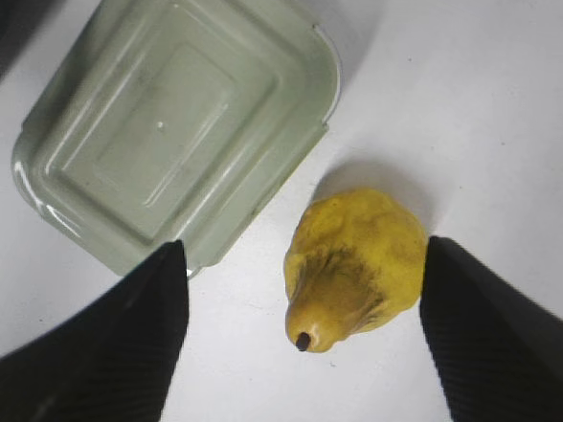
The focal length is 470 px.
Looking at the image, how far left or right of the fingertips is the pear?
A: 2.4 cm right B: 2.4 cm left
A
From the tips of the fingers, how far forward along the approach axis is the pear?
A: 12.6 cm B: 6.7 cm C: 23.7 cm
B
